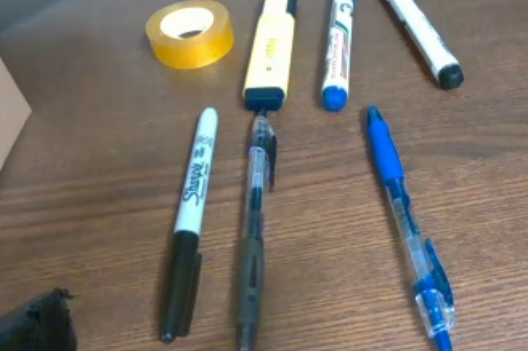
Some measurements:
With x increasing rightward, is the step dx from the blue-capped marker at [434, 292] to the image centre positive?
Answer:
no
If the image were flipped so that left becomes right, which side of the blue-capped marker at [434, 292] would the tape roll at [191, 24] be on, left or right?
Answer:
right
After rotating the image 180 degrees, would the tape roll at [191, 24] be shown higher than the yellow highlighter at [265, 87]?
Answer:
no
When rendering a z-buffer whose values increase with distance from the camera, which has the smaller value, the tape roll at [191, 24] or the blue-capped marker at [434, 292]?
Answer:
the blue-capped marker
